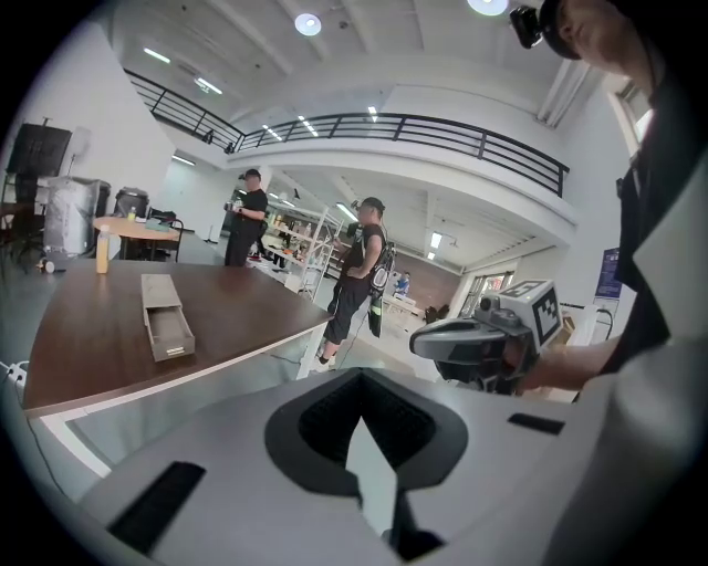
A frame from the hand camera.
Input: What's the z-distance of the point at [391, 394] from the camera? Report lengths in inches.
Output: 3.0 inches
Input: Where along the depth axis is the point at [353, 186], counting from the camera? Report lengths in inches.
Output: 139.8 inches
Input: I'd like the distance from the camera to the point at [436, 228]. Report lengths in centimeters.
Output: 374.7 centimeters
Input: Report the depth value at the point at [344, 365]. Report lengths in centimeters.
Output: 195.7 centimeters
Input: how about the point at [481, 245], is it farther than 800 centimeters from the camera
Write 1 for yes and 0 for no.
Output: 0
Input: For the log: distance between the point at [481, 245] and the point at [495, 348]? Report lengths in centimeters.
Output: 446.6 centimeters
